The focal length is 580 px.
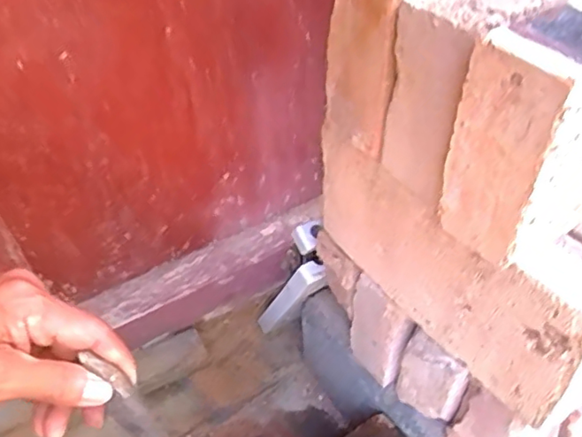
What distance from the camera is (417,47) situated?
29.8 cm

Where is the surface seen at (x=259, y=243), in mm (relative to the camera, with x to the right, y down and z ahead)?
(-37, 33, 713)

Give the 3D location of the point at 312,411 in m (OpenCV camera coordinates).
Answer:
(0.024, 0.210, 0.612)

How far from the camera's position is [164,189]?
64.7 centimetres

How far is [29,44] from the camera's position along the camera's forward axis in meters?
0.493

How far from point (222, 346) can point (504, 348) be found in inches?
15.53

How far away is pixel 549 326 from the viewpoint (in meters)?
0.295

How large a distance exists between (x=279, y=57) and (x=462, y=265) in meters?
0.374

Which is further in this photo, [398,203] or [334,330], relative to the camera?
[334,330]

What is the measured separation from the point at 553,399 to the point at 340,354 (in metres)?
0.249

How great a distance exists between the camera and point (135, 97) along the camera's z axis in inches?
22.49

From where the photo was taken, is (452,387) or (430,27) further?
(452,387)

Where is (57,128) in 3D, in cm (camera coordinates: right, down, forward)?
(-20.8, -7.8, 54.4)

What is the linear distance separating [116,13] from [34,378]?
0.322 m

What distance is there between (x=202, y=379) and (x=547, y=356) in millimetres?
419

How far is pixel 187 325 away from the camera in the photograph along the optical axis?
0.682 metres

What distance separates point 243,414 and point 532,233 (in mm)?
422

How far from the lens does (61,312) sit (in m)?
0.345

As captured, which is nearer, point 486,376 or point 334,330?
point 486,376

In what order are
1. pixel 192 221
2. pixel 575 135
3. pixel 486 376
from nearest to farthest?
1. pixel 575 135
2. pixel 486 376
3. pixel 192 221

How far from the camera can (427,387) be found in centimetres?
43.0

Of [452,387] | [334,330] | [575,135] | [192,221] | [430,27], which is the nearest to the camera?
[575,135]

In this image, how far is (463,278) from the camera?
0.343 meters
